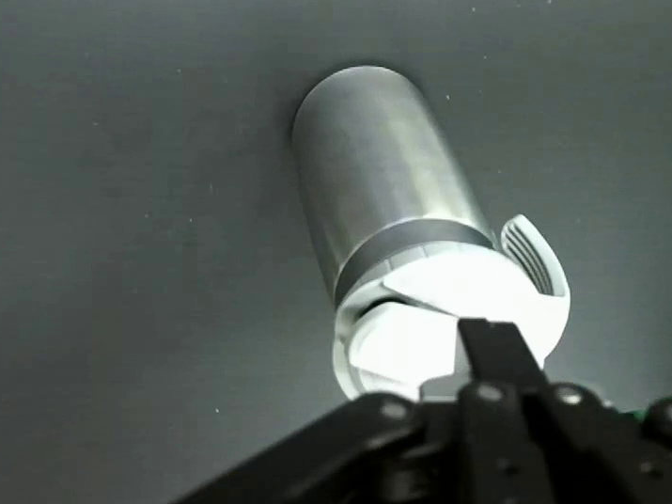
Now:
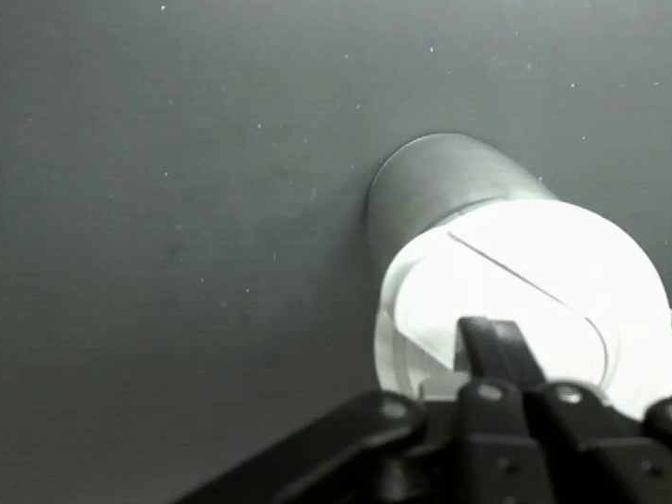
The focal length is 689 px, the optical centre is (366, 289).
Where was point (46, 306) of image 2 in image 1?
[1, 252]
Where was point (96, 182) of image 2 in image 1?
[26, 137]
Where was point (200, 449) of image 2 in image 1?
[168, 352]
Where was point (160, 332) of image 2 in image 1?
[114, 263]
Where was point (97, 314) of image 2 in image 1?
[51, 254]
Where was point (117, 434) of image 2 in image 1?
[91, 350]
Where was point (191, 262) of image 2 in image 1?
[133, 200]
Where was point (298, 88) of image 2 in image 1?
[213, 31]
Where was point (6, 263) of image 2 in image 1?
out of view
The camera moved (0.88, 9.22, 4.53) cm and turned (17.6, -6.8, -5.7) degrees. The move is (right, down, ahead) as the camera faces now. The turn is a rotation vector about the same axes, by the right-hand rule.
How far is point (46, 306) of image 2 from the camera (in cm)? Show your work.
Same point in image 1: (1, 252)
Lens distortion: small
With the camera's turn undone = (1, 252) rotated by (-17.6, 6.8, 5.7) degrees = (88, 432)
Parallax in y = 432 - 306 = 126 px
Pixels from centre = 432 - 289 = 143 px
Depth = (focal length * move down - pixels from centre * move ahead) / parallax = (689 * 9.22 - 143 * 4.53) / 126 = (6352.58 - 647.79) / 126 = 5704.79 / 126 = 45.3 cm
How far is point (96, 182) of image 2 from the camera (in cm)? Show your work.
Same point in image 1: (26, 137)
Lens distortion: small
With the camera's turn undone = (26, 137) rotated by (-17.6, 6.8, 5.7) degrees = (135, 326)
Parallax in y = 326 - 182 = 144 px
Pixels from centre = 326 - 289 = 37 px
Depth = (focal length * move down - pixels from centre * move ahead) / parallax = (689 * 9.22 - 37 * 4.53) / 144 = (6352.58 - 167.61) / 144 = 6184.97 / 144 = 43.0 cm
